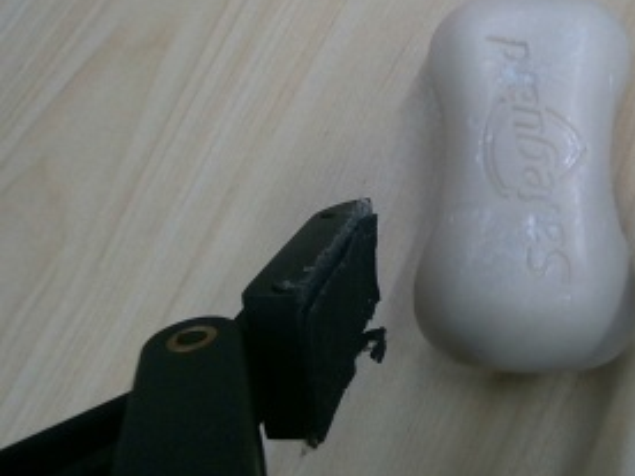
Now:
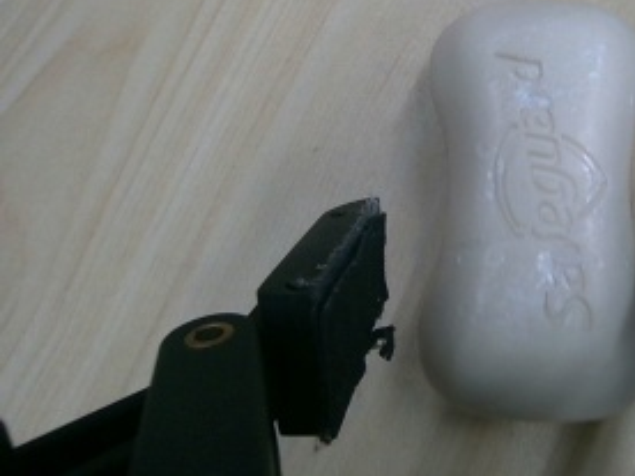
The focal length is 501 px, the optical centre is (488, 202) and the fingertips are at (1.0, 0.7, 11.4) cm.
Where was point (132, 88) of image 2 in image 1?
[162, 80]
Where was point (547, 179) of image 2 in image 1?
[532, 147]
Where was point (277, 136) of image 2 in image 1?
[291, 121]
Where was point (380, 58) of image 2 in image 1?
[387, 50]
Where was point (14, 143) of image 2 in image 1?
[58, 129]
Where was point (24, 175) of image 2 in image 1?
[65, 158]
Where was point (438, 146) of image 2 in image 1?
[438, 128]
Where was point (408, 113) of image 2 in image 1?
[411, 99]
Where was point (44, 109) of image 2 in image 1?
[85, 99]
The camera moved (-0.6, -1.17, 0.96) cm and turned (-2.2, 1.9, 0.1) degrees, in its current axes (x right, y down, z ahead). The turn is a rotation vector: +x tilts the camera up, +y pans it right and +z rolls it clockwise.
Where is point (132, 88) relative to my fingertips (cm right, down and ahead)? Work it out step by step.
Match in image 1: (162, 80)
Lens distortion: small
Corrected for the turn = (162, 80) rotated by (2.2, -1.9, -0.1) degrees = (134, 57)
Shift in y = 57 − 88 = -31 px
Pixels from centre = 57 − 202 = -145 px
Depth = (focal length × move down − pixels from centre × move ahead) / shift = (501 × (-1.17) − (-145) × 0.96) / (-31) = (-586.17 − (-139.2)) / (-31) = -446.97 / (-31) = 14.4 cm
Right of the camera = (x − centre x) × depth / focal length = (132 − 488) × 14.4 / 501 = -10.2 cm
Down from the camera = (y − centre y) × depth / focal length = (88 − 202) × 14.4 / 501 = -3.3 cm
From the fingertips = (right, down, depth) − fingertips = (-10.2, -3.3, 14.4) − (1.0, 0.7, 11.4) = (-11.2, -4.0, 3.0) cm
Between the fingers? no
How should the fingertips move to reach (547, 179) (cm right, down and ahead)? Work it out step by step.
Match in image 1: (532, 147)
Lens distortion: small
Corrected for the turn = (532, 147) rotated by (2.2, -1.9, -0.1) degrees = (515, 128)
Shift in y = 128 − 179 = -51 px
Pixels from centre = 128 − 202 = -74 px
Depth = (focal length × move down − pixels from centre × move ahead) / shift = (501 × (-1.17) − (-74) × 0.96) / (-51) = (-586.17 − (-71.04)) / (-51) = -515.13 / (-51) = 10.1 cm
Right of the camera = (x − centre x) × depth / focal length = (547 − 488) × 10.1 / 501 = 1.2 cm
Down from the camera = (y − centre y) × depth / focal length = (179 − 202) × 10.1 / 501 = -0.5 cm
From the fingertips = (right, down, depth) − fingertips = (1.2, -0.5, 10.1) − (1.0, 0.7, 11.4) = (0.2, -1.2, -1.3) cm
Between the fingers? maybe
